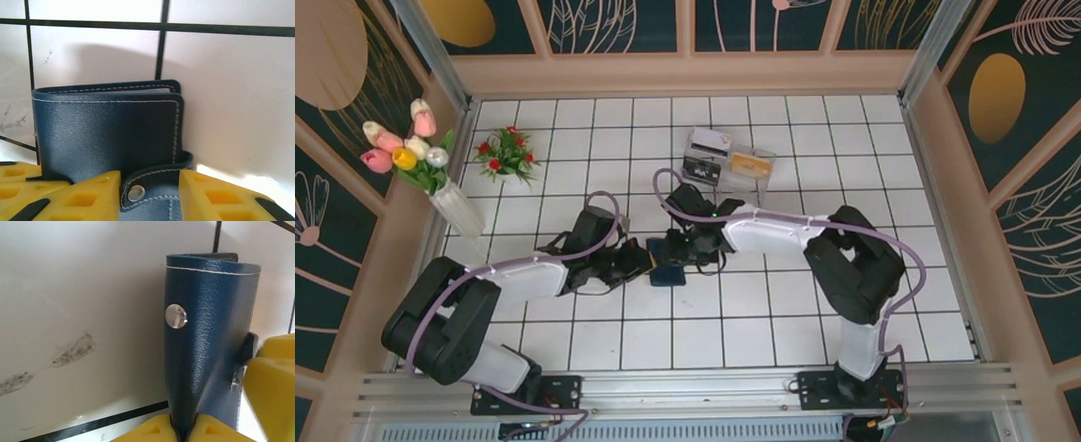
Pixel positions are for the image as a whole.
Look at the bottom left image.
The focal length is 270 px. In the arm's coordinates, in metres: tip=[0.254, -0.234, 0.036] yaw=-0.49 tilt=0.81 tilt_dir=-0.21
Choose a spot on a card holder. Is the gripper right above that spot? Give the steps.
Card holder: pixel (210, 337)
Spot straight below the gripper: (135, 401)
Error right in the picture ≈ -0.003 m
Error up in the picture ≈ 0.037 m
Picture right, in the arm's axes = (cos(yaw), sin(yaw)) = (cos(-0.49), sin(-0.49)) = (0.882, -0.471)
Picture up, in the arm's axes = (-sin(yaw), cos(yaw)) = (0.471, 0.882)
Move = error right * picture right + error up * picture up = -0.003 * (0.882, -0.471) + 0.037 * (0.471, 0.882) = (0.015, 0.034) m
New position = tip + move = (0.254, -0.234) + (0.015, 0.034) = (0.269, -0.200) m
Distance to move = sqrt(0.015^2 + 0.034^2) = 0.037 m
Lined up (within 0.02 m)? 0.037 >= 0.02, so no
